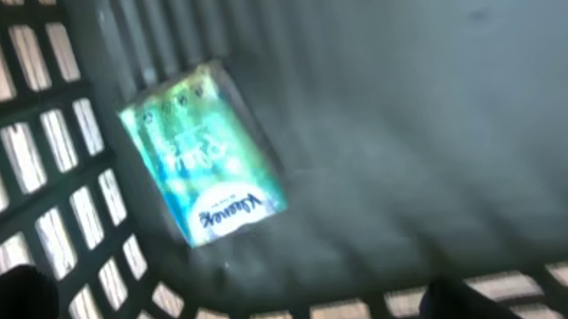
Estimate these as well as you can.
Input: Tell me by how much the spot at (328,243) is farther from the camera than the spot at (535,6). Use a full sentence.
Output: Depth-wise, the spot at (328,243) exceeds the spot at (535,6) by 34 mm.
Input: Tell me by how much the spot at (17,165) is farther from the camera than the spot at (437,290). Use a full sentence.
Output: Depth-wise, the spot at (17,165) exceeds the spot at (437,290) by 64 mm.
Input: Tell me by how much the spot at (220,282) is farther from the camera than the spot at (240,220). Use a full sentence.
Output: Depth-wise, the spot at (220,282) exceeds the spot at (240,220) by 36 mm.
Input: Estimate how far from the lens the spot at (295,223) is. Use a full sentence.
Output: In this image, the depth of the spot at (295,223) is roughly 243 mm.
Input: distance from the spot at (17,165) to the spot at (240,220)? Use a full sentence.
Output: From the spot at (17,165) to the spot at (240,220) it is 96 mm.
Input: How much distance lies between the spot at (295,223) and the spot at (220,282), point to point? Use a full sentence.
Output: The actual distance between the spot at (295,223) and the spot at (220,282) is close to 51 mm.
